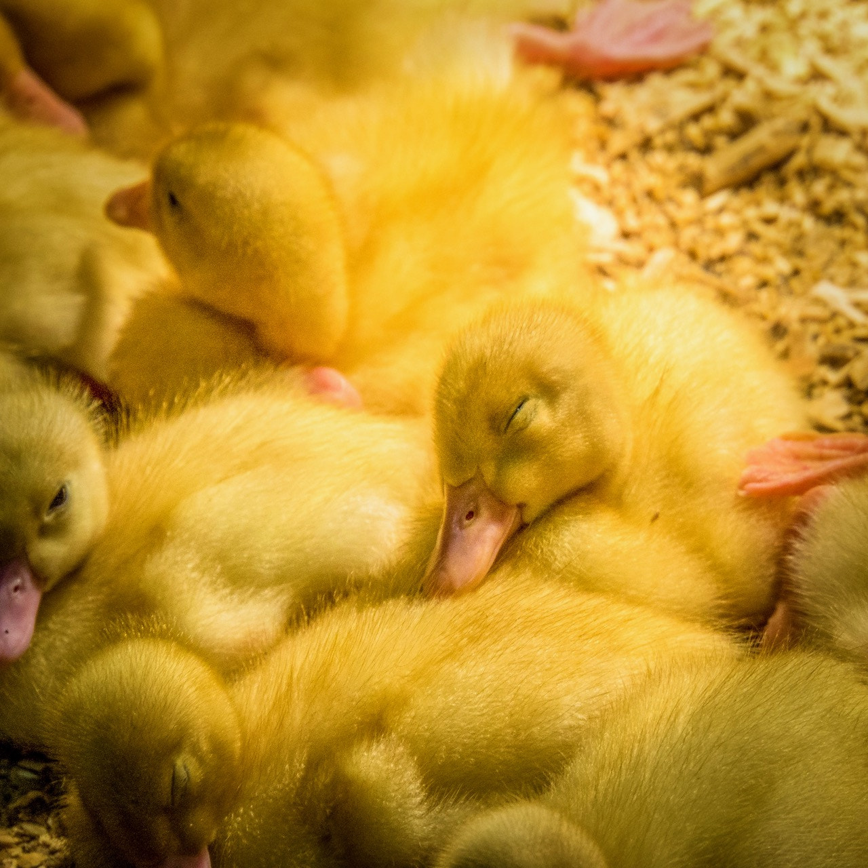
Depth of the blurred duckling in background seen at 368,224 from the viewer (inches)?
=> 12 inches
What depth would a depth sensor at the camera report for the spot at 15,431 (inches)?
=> 10 inches
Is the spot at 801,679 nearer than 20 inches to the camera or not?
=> yes
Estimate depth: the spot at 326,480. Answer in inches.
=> 10 inches
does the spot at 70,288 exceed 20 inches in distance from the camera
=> no
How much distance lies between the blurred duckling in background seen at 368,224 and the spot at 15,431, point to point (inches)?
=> 3 inches
